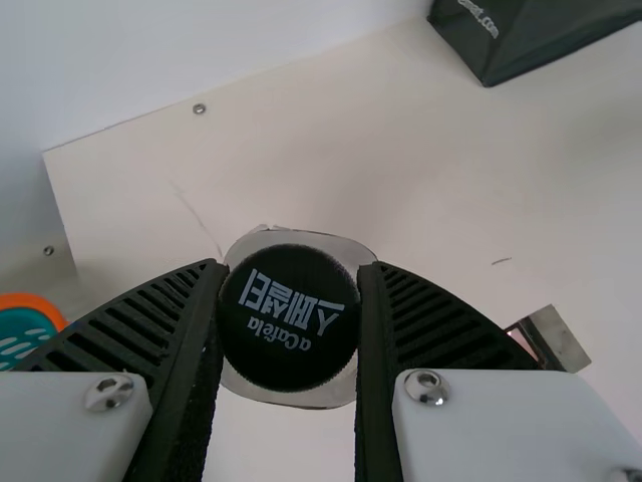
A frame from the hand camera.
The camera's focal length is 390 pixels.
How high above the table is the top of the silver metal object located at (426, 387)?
Approx. 29.2 centimeters.

